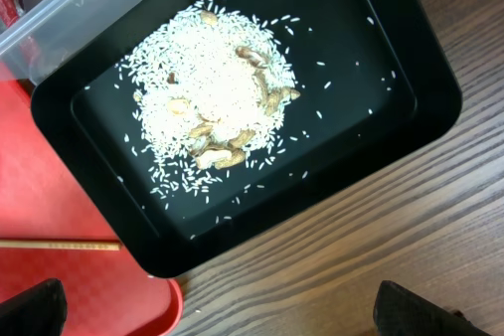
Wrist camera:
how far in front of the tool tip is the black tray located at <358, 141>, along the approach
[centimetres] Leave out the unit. 18.0
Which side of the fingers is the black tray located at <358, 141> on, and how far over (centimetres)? 11.2 to the right
